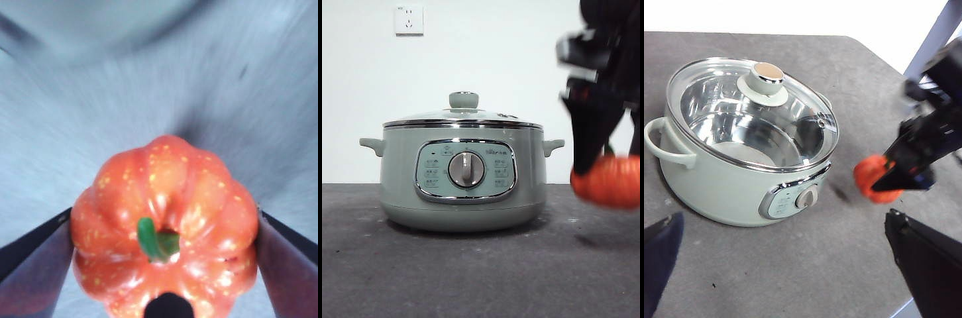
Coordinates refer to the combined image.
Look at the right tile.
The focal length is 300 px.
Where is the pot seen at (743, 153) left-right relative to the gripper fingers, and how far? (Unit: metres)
0.076 m to the left
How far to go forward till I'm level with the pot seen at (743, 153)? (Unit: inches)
About 15.1 in
